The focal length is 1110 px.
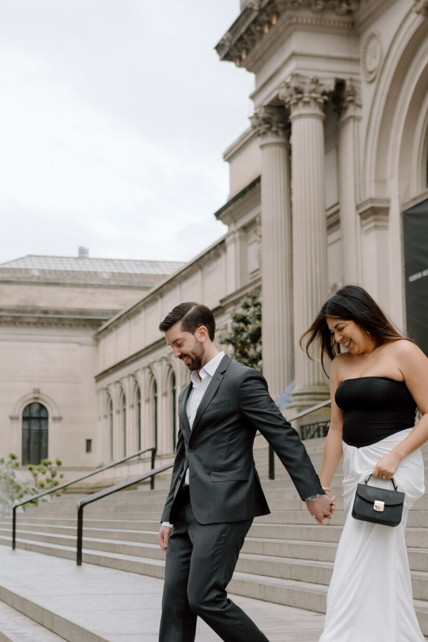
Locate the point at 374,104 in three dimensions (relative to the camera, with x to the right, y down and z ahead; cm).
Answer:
(364, -491, 2540)

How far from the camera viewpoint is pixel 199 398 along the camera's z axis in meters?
4.61

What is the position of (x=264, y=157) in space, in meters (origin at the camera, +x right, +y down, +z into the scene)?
(1.27, -4.11, 28.12)

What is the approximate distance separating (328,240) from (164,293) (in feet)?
79.6

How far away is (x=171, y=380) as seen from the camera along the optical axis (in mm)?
49148

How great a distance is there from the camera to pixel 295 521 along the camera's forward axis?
11.8 meters

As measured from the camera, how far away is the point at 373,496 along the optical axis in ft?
14.2

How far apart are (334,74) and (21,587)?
59.1 feet

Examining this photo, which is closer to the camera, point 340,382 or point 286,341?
point 340,382

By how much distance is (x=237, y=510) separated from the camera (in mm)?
4438

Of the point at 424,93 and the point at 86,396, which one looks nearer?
the point at 424,93

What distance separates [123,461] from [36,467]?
29.8 metres

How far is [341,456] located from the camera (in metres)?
4.99

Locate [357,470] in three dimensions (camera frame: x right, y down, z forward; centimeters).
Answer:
(59, 62, 457)

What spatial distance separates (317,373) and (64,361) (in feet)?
136

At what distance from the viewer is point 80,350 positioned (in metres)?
64.6

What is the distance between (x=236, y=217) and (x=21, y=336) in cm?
2712

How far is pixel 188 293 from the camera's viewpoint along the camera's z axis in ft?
153

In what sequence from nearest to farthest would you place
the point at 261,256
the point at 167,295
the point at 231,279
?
the point at 261,256, the point at 231,279, the point at 167,295

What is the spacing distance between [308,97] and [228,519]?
2245 cm

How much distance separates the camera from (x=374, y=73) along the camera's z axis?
25.4 meters

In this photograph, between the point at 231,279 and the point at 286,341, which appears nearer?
the point at 286,341

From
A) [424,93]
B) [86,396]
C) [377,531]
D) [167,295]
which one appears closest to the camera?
[377,531]
